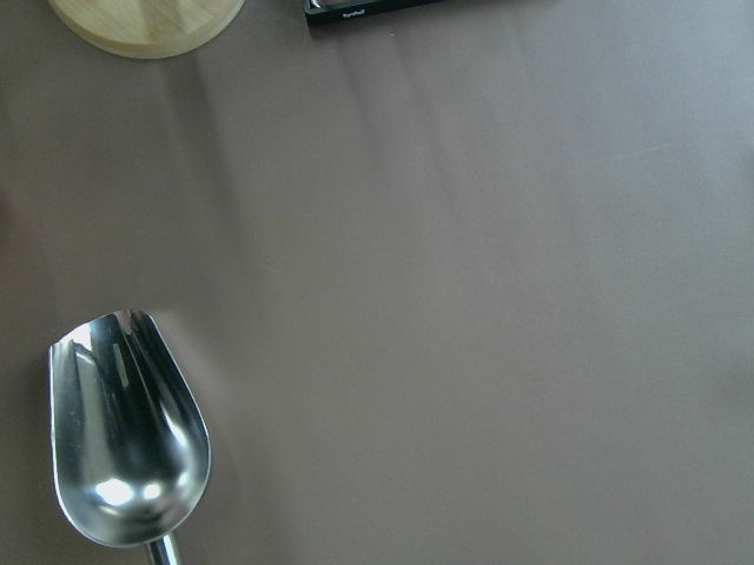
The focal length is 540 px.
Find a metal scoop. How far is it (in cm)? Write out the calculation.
Location: (131, 452)
Endpoints: (51, 441), (207, 435)
Apparent size = √((207 - 51)² + (441 - 435)²) = 156 px
Physical size ≈ 9.8 cm
Depth = focal length × physical size / apparent size = 540 × 9.8 / 156 = 33.9 cm
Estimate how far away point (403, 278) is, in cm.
38.6
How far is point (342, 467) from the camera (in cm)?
37.9
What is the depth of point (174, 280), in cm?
37.9
